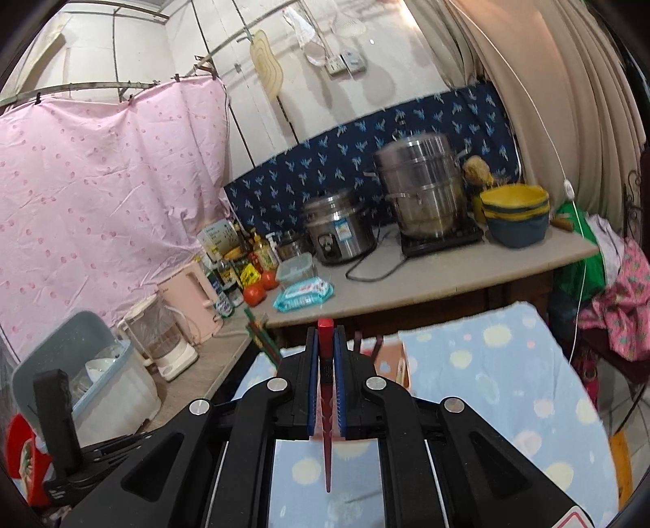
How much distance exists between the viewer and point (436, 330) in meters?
0.504

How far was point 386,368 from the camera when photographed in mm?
344

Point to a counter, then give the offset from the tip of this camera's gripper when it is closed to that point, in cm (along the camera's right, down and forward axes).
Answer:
(427, 280), offset (27.4, -1.6, 52.5)

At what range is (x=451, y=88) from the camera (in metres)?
0.845

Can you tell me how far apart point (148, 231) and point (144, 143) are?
441 mm

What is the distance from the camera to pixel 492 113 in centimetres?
71.8

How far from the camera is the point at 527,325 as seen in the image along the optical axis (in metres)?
0.386

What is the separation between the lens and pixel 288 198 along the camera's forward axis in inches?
48.07

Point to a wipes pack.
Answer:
(303,293)

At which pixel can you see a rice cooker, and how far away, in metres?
(337,232), 0.908 metres

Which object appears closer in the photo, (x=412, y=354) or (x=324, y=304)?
(x=412, y=354)

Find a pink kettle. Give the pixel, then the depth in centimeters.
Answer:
(191, 301), 72.2 centimeters

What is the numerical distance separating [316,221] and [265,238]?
0.393 m

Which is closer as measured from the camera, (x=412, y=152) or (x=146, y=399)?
(x=146, y=399)

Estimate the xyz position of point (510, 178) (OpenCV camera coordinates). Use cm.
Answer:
(73.6, -37.8, 76.1)

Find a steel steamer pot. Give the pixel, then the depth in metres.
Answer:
(423,195), 0.696 metres

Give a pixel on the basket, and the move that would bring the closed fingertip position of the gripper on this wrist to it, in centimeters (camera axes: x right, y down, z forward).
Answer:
(390,362), offset (9.0, 9.1, 20.8)

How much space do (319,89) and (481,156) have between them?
2.687ft

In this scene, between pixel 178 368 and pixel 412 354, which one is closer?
pixel 412 354

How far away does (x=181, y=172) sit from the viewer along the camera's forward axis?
97.2 centimetres

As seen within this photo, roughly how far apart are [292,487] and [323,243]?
0.795 m

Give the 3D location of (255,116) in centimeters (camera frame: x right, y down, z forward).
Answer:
(-38.5, -84.7, 113.8)

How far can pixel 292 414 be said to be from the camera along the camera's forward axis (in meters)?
0.072
